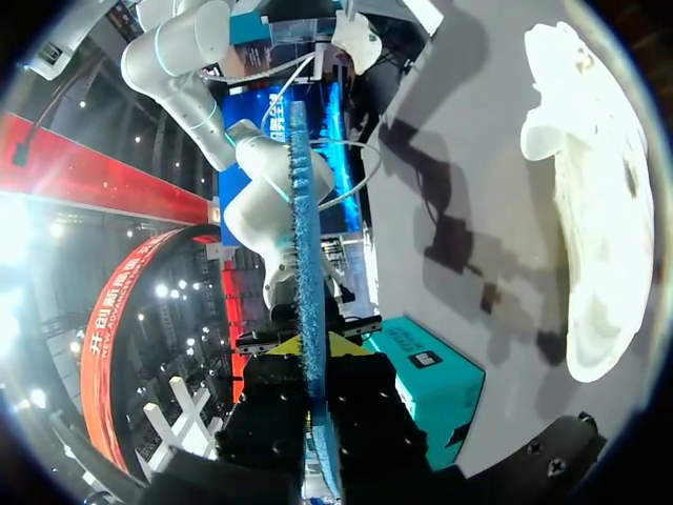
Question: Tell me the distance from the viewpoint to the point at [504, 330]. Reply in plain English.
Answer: In this image, the depth of the point at [504, 330] is roughly 9.3 in.

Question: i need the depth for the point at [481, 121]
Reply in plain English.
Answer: The point at [481, 121] sits 8.9 in from the camera.

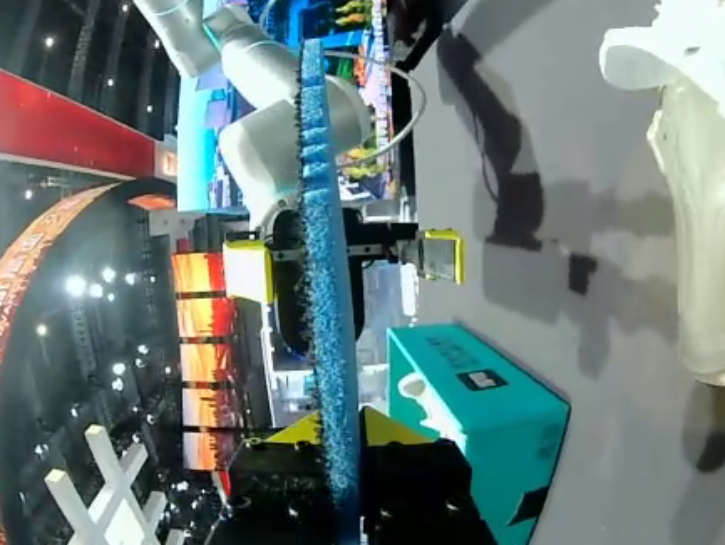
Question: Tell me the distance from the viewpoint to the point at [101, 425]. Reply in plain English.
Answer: In this image, the depth of the point at [101, 425] is roughly 157.8 in.

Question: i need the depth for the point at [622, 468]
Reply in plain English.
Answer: The point at [622, 468] sits 9.4 in from the camera.

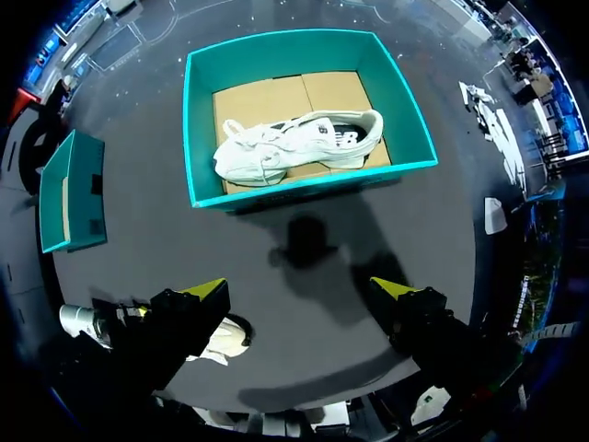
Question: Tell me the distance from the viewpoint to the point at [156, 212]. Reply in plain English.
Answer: In this image, the depth of the point at [156, 212] is roughly 13.9 in.

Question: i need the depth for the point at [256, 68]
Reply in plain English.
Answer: The point at [256, 68] sits 12.8 in from the camera.

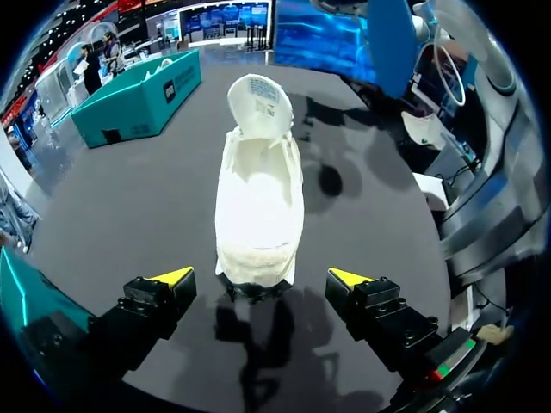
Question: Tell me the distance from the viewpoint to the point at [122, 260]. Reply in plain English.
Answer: In this image, the depth of the point at [122, 260] is roughly 7.7 in.

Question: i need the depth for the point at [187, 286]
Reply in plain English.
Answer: The point at [187, 286] sits 3.4 in from the camera.

